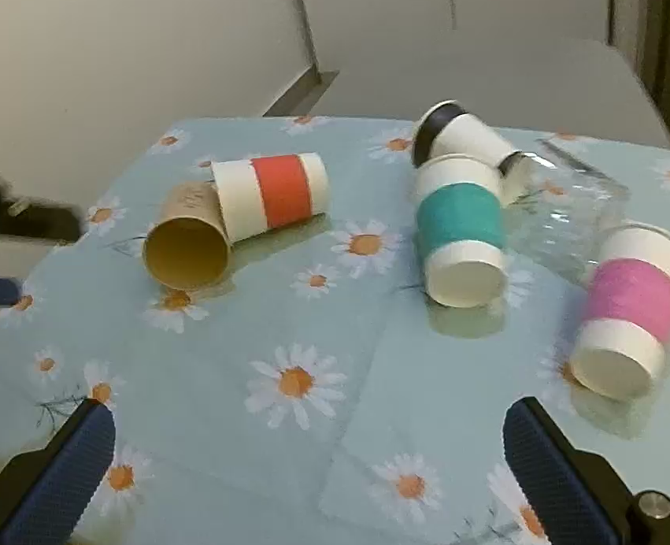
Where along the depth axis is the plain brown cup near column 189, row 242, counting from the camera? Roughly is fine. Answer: 15 in
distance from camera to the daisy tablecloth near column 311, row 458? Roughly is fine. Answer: 10 in
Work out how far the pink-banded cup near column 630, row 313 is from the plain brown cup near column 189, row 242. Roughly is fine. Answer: 12 in
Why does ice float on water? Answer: Ice is less dense than liquid water.
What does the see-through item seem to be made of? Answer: It seems to be made of clear plastic.
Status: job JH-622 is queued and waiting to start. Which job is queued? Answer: JH-622
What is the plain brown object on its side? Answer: A paper cup
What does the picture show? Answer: Several banded paper cups, a plain brown one and a clear plastic item lie on a flowery table covering, with gripper fingers at the edges.
